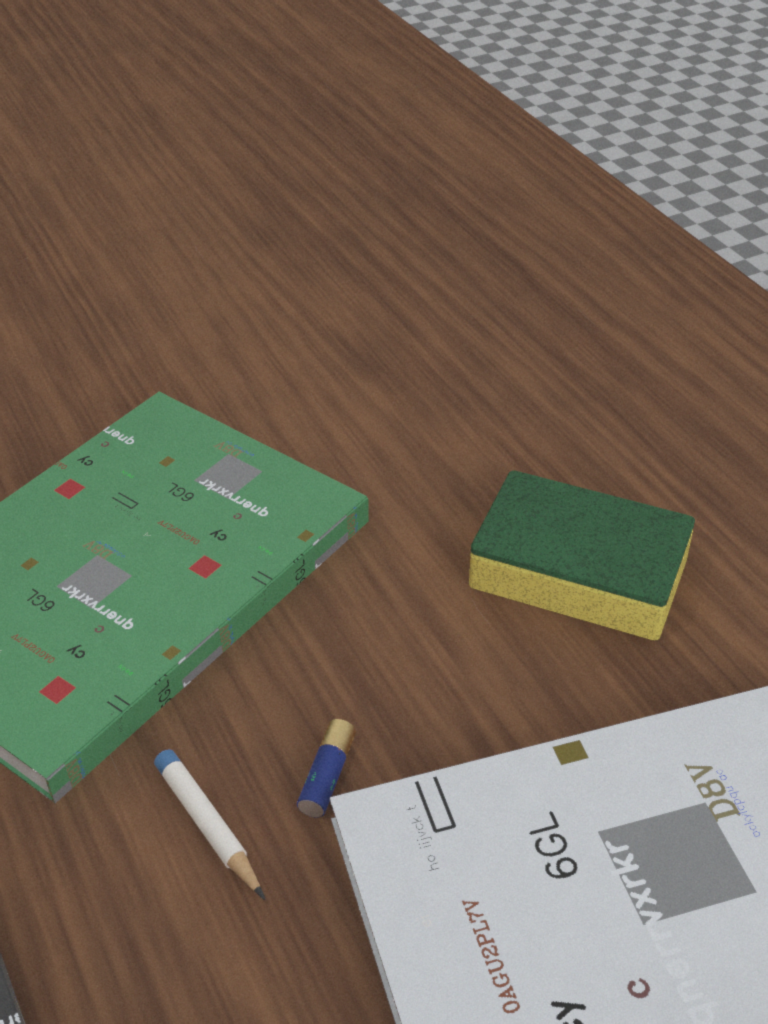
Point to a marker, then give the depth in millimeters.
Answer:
(206, 818), 609 millimeters

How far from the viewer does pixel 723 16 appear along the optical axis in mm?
3533

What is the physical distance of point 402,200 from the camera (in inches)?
41.48

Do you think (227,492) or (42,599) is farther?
(227,492)

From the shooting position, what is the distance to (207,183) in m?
1.077

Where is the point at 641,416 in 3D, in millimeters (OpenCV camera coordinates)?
(168, -62, 845)

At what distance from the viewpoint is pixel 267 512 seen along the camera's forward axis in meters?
0.751

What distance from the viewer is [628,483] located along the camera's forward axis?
79.7cm

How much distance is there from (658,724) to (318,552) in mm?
216

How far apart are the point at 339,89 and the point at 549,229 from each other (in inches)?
12.06

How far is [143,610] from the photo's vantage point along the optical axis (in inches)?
27.38

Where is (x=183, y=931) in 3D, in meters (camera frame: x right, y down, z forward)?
(-0.090, 0.187, 0.579)

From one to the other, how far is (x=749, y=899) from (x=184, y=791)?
10.38 inches

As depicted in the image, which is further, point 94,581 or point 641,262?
point 641,262

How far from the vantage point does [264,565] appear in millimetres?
720

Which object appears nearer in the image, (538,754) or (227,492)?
(538,754)

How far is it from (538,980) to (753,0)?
360.6 cm

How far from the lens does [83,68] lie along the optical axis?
1245 mm

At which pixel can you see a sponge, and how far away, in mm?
(581, 553), 705 mm
